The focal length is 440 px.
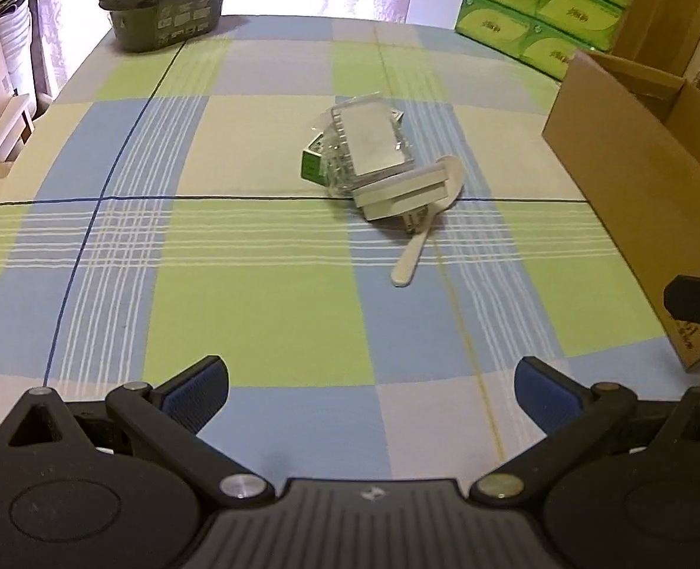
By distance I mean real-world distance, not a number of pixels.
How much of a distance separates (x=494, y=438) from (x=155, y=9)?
0.603 m

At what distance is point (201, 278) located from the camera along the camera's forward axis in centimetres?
30.8

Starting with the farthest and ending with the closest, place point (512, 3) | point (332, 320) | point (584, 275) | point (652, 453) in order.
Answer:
point (512, 3) → point (584, 275) → point (332, 320) → point (652, 453)

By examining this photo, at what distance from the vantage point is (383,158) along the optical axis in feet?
1.112

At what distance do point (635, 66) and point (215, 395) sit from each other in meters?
0.557

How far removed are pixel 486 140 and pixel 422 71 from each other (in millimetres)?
165

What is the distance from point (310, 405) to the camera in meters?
0.259

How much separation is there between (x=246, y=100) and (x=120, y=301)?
0.917 feet

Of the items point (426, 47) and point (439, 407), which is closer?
point (439, 407)

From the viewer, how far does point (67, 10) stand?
1079mm

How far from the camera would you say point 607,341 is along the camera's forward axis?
311mm

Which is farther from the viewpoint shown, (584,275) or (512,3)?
(512,3)

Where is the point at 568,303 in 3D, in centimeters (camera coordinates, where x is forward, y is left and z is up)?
(33.1, -18.0, -1.8)

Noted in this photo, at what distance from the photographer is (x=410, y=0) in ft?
4.315

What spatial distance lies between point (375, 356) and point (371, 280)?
63 mm

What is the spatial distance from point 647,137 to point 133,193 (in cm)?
46.3

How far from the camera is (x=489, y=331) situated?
0.308m

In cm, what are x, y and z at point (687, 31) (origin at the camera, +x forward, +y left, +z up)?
(68.2, -80.3, 59.1)

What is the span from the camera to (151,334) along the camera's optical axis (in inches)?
10.79

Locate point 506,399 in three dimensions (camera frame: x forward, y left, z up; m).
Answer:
(0.274, -0.104, -0.078)

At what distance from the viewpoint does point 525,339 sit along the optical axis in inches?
12.02

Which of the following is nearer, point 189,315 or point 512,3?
point 189,315

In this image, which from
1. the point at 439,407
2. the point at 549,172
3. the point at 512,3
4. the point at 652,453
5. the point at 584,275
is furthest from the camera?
the point at 512,3
